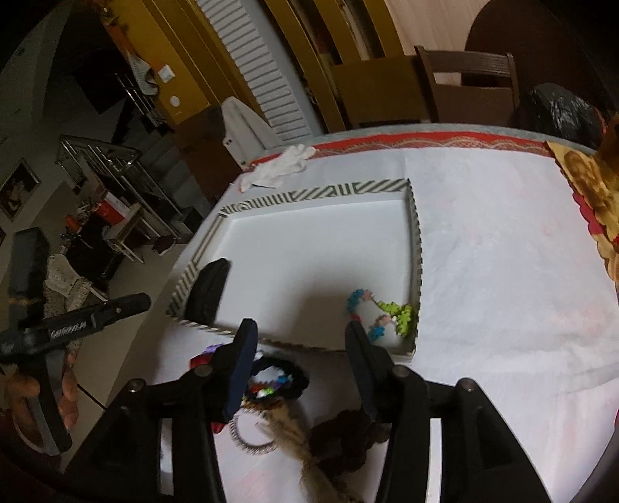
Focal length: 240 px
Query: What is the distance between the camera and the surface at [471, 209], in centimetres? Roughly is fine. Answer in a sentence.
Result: In camera coordinates, the surface at [471, 209] has a depth of 25 cm.
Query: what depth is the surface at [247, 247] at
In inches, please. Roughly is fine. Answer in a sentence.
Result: The surface at [247, 247] sits 15 in from the camera.
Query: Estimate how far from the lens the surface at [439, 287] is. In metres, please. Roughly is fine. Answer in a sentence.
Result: The surface at [439, 287] lies at roughly 0.22 m from the camera.
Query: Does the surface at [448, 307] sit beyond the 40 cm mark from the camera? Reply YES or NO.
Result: NO
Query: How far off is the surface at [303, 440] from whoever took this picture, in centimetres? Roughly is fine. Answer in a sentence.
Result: Measured from the camera, the surface at [303, 440] is 16 cm away.
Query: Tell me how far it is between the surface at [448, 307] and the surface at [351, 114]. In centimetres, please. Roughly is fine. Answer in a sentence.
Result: The distance from the surface at [448, 307] to the surface at [351, 114] is 90 cm.
